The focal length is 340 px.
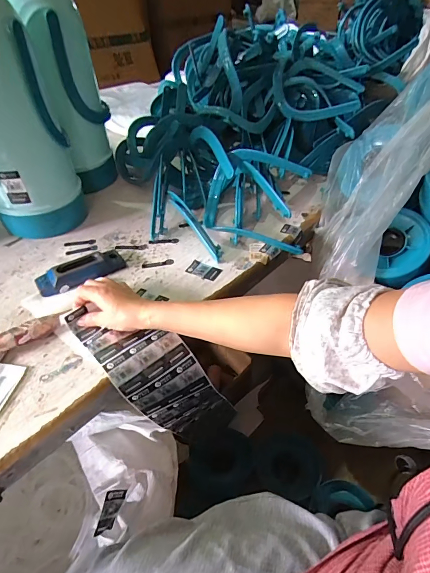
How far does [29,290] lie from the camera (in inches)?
21.74

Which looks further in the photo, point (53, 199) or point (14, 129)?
point (53, 199)

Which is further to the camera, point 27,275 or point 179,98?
point 179,98

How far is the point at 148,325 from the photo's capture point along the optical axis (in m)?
0.45

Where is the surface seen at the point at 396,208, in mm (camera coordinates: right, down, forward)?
(304, -128, 563)

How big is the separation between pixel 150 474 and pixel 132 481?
0.106ft

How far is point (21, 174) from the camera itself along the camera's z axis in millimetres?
587

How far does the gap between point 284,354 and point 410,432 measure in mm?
365

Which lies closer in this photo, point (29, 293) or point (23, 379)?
point (23, 379)

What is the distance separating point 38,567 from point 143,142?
87.4 cm

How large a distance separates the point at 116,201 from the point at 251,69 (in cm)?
44.1

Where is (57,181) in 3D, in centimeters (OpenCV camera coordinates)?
(-27.0, -18.0, 62.5)

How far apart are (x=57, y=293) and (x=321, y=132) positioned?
67.5 cm

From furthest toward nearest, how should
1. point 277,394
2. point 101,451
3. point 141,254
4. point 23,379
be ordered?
point 277,394 → point 141,254 → point 101,451 → point 23,379

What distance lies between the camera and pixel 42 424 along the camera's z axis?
0.38 meters

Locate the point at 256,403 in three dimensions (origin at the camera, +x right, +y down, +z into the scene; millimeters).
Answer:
(122, 338, 950)

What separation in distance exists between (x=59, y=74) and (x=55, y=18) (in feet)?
0.25

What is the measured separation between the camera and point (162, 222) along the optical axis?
65.7 centimetres

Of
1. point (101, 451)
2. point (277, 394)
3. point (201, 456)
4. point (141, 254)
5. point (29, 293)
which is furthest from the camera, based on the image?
point (277, 394)

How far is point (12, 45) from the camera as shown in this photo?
1.638 ft

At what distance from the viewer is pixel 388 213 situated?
565mm

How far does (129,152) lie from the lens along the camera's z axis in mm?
841

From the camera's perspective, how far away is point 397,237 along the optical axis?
621mm
